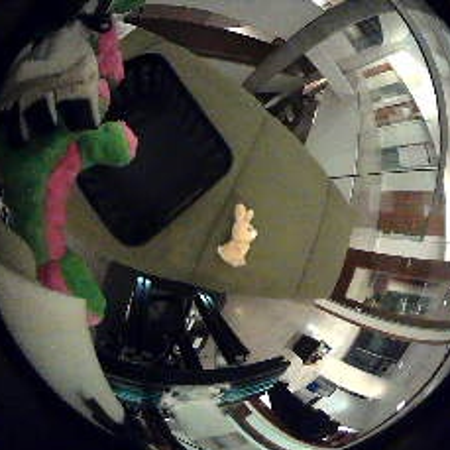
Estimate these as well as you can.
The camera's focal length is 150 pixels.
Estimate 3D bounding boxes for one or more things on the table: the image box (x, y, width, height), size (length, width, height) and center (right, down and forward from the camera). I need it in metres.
yellow bunny toy: [218, 204, 39, 63], [0.187, 0.077, 0.082], [0.041, 0.032, 0.470] m

